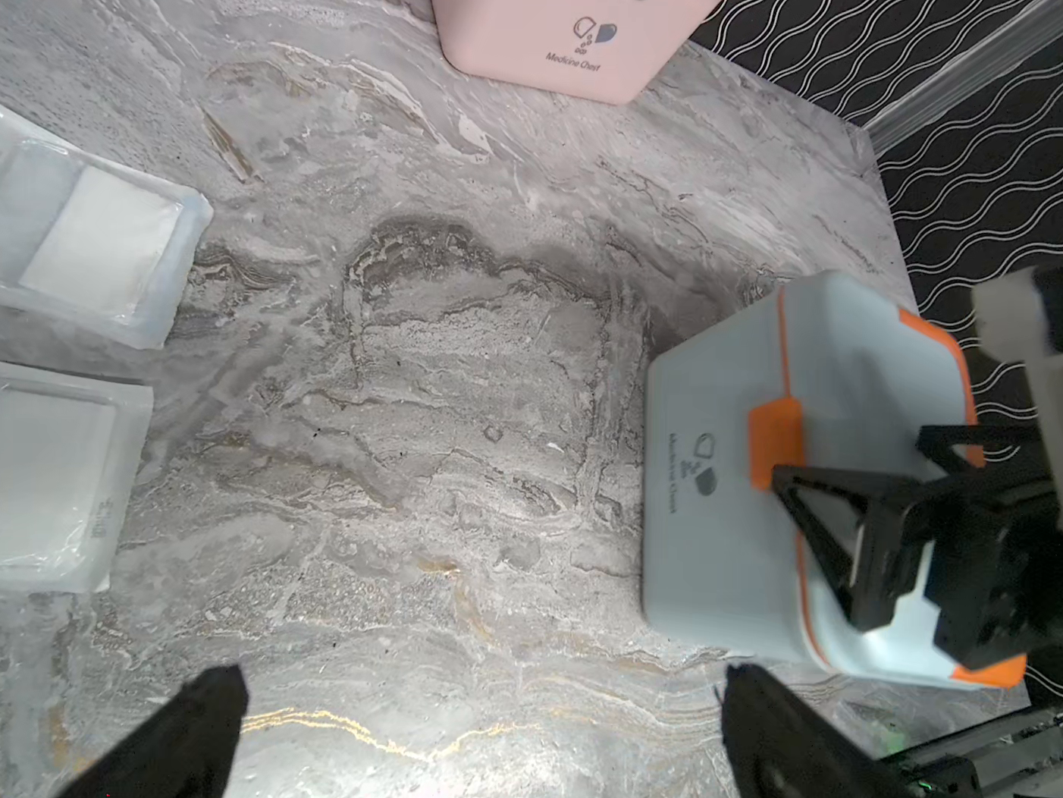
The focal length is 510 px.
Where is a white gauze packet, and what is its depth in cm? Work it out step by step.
Position in the image: (55, 233)
Opposite edges: (26, 309), (93, 155)
Apparent size = √((93 - 26)² + (309 - 155)²) = 168 px
Actual size ≈ 9.1 cm
Distance from the camera = focal length × actual size / apparent size = 510 × 9.1 / 168 = 27.6 cm
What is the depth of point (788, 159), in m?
0.624
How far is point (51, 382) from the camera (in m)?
0.253
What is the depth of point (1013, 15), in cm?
62.3
